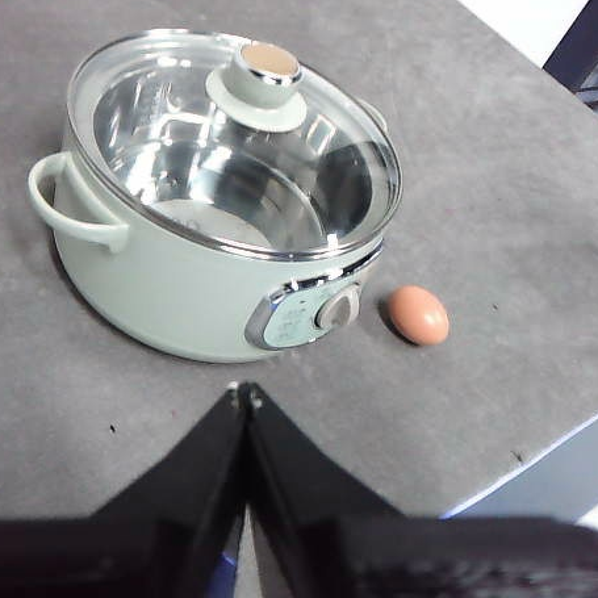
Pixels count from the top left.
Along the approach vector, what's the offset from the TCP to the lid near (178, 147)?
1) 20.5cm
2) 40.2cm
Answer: 2)
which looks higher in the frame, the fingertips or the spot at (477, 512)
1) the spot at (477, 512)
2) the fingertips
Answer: 2)
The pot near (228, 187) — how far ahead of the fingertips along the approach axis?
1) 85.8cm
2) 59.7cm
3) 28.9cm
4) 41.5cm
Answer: 4)
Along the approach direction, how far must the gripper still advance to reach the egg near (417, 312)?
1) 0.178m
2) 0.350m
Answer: 2)
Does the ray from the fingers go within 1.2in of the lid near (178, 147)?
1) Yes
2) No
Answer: 2)
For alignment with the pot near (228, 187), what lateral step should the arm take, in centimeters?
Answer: 1.5cm to the left
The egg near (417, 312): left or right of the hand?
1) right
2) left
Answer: 1)
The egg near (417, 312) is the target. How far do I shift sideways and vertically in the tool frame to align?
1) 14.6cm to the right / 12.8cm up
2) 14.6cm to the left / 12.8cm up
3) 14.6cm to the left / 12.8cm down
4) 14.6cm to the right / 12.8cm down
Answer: 4)
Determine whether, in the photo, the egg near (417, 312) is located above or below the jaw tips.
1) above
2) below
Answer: 1)
